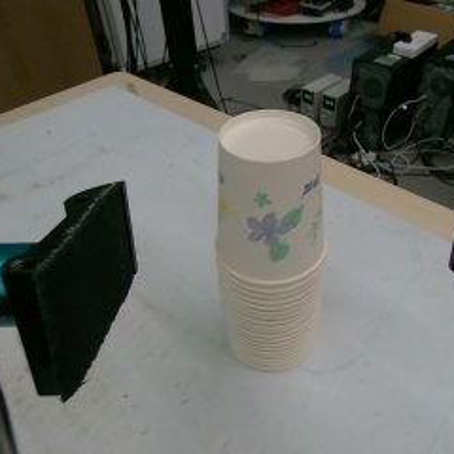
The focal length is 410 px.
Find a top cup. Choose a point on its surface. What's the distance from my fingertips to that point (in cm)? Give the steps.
Where the fingertips would meet: pixel (293, 250), depth: about 11.2 cm
Top cup: pixel (271, 243), depth: about 22.2 cm
Forward = object depth - fingertip depth = 22.2 - 11.2 = 11.0 cm
Right of the fingertips: about -0.3 cm
Down from the fingertips: about 0.2 cm
Straight-line distance = sqrt(forward^2 + right^2 + down^2) = sqrt(11.0^2 + (-0.3)^2 + 0.2^2) = 11.0 cm
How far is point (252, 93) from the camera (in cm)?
222.5
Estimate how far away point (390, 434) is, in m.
0.275
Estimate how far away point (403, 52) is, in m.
1.497
